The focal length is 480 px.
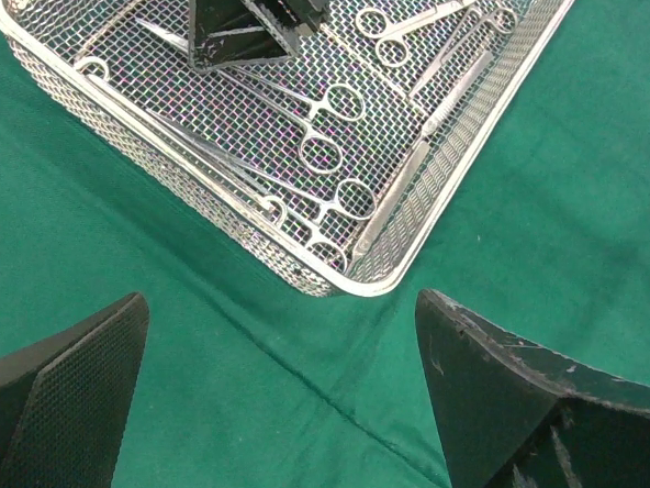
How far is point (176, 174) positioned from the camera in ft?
0.785

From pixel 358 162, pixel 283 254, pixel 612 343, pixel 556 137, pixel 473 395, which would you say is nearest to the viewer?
pixel 473 395

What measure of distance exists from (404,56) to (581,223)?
0.623 ft

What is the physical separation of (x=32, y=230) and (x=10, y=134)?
0.060 metres

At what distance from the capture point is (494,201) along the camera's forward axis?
36.5 cm

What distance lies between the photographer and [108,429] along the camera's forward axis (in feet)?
0.358

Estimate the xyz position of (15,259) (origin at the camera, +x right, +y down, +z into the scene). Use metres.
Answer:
(-0.170, 0.009, 0.244)

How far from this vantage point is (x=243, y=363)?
27.4cm

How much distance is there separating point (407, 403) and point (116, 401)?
0.725 feet

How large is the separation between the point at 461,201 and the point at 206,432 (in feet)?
0.763

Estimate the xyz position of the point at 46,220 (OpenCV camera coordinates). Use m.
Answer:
(-0.158, -0.013, 0.255)

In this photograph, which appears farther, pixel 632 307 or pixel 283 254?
pixel 632 307

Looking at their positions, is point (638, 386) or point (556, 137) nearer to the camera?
point (638, 386)

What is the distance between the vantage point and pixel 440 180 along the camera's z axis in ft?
0.975

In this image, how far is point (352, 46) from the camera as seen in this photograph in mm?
354

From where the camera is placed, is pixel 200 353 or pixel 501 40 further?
pixel 501 40

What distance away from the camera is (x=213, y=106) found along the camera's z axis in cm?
30.5

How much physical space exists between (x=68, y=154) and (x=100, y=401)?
21.1cm

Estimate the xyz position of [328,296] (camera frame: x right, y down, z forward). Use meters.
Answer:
(0.001, 0.030, 0.274)

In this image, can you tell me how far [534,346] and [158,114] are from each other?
0.253 metres

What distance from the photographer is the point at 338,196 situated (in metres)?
0.319

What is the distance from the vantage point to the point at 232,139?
0.303 m

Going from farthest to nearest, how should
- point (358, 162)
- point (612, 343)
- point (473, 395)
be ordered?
point (612, 343) > point (358, 162) > point (473, 395)
